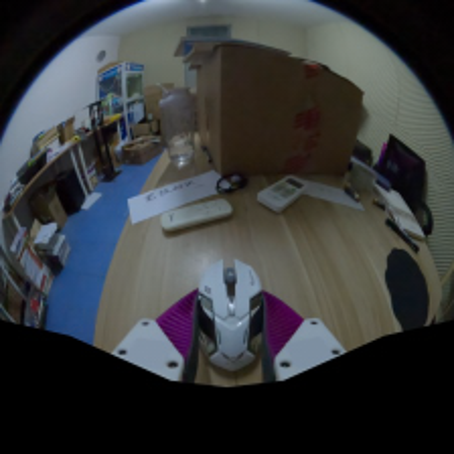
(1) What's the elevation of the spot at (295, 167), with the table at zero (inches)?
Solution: 0.9 inches
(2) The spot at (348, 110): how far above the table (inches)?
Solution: 8.5 inches
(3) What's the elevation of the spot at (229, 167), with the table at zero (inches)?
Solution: 1.1 inches
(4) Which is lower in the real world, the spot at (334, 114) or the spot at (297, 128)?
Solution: The spot at (297, 128)
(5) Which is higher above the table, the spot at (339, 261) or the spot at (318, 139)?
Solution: The spot at (318, 139)
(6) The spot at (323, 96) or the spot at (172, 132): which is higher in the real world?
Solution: The spot at (323, 96)
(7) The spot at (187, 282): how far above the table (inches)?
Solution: 0.0 inches
